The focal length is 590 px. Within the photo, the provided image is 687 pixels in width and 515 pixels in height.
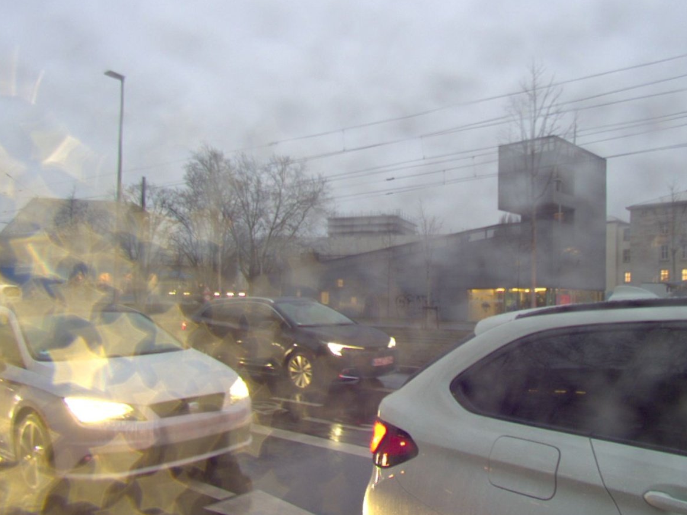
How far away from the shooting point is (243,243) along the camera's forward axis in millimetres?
68821

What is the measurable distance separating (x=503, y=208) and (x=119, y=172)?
31341 mm

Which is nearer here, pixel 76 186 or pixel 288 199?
pixel 76 186

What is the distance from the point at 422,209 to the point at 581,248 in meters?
23.7

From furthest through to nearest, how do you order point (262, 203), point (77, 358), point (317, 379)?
point (262, 203) > point (317, 379) > point (77, 358)

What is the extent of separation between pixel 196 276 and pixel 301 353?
60.1 meters

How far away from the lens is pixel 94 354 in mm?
6302

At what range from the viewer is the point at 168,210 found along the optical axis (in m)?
67.2

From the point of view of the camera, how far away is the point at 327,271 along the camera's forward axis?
59.2 meters

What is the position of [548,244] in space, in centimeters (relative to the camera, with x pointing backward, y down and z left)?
(-4189, -91, -1485)

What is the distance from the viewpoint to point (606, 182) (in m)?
48.4

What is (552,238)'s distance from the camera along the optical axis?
137ft

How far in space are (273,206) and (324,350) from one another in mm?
71453

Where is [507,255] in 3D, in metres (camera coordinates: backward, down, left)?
(-44.39, -0.18, -12.52)

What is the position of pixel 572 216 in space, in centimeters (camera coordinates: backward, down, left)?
(-4426, -301, -1759)

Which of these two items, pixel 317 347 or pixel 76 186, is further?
pixel 76 186

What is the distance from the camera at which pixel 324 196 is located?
258 feet

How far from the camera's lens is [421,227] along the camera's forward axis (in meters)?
26.1

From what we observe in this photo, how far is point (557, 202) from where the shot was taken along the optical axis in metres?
42.2

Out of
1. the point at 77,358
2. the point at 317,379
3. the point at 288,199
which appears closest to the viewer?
the point at 77,358

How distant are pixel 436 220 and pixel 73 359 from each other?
20913 mm

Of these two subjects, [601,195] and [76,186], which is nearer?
[76,186]

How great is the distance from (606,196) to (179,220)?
44.5 m
